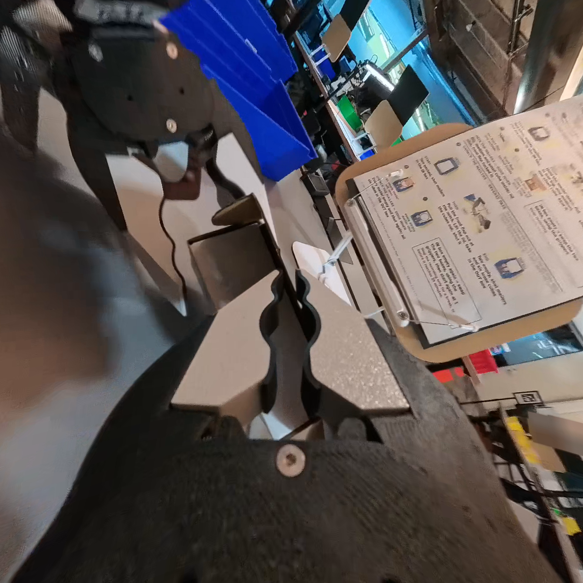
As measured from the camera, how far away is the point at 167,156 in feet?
0.572

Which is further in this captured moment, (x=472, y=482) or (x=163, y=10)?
(x=163, y=10)

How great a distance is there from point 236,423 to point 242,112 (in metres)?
0.415

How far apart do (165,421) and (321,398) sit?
1.62 inches

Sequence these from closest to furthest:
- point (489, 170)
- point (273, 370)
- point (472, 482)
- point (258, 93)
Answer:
point (472, 482), point (273, 370), point (489, 170), point (258, 93)

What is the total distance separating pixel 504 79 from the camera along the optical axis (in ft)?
15.940

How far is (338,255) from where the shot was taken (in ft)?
1.745

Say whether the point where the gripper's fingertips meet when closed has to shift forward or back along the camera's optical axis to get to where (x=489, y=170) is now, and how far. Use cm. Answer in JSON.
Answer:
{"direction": "forward", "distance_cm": 21.2}

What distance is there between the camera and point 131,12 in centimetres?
11.5

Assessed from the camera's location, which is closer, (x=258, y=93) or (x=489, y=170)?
(x=489, y=170)

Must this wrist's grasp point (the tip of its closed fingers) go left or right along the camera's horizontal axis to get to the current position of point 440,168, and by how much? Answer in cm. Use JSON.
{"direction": "right", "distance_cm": 23.0}

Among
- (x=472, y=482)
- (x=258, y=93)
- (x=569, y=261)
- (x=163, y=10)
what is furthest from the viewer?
(x=258, y=93)

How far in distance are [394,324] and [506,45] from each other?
22.793 feet

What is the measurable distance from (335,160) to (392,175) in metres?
2.191

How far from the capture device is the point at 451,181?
0.370 metres

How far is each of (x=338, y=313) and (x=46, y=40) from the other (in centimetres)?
23.9

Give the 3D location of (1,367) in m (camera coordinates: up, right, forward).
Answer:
(-0.045, -0.170, 0.144)

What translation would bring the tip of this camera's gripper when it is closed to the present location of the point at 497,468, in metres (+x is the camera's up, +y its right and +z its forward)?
(-2.734, 3.157, 3.601)

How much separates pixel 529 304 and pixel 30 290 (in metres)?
0.511

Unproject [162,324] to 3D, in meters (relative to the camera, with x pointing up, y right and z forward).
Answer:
(-0.030, -0.119, 0.226)

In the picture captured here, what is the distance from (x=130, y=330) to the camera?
20.3 centimetres

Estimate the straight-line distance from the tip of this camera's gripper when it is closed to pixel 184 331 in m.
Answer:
0.146

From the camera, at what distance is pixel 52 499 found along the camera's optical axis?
138mm

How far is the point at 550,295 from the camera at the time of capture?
316 mm

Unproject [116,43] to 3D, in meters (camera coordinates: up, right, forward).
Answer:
(0.131, -0.093, 0.130)

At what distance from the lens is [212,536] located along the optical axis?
4.1 centimetres
